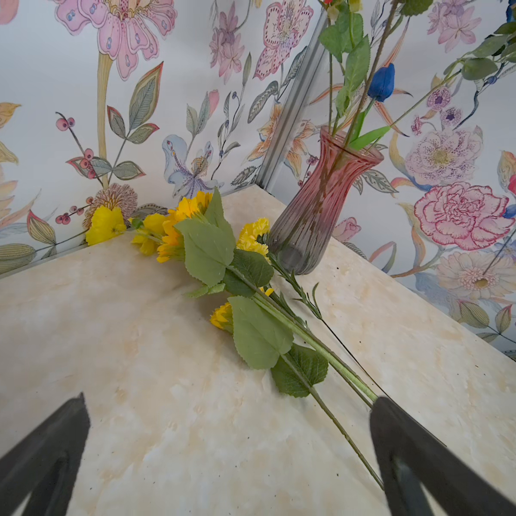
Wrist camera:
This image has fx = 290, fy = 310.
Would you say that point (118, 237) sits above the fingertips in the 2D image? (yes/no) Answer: yes
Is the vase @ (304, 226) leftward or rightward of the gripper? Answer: right
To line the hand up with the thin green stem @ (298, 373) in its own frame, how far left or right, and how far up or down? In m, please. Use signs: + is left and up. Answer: [-0.079, -0.179]
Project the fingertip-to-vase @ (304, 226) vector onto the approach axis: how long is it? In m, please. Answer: 0.376
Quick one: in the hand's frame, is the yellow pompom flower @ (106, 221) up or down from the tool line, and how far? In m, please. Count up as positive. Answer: -0.065
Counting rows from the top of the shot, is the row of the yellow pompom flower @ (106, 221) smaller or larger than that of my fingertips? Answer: smaller
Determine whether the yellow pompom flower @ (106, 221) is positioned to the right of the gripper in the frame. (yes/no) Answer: no
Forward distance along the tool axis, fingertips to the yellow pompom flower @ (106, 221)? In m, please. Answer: 0.330
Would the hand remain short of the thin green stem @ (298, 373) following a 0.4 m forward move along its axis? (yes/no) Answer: no
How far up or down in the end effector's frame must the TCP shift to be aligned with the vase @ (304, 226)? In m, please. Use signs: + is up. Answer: -0.092
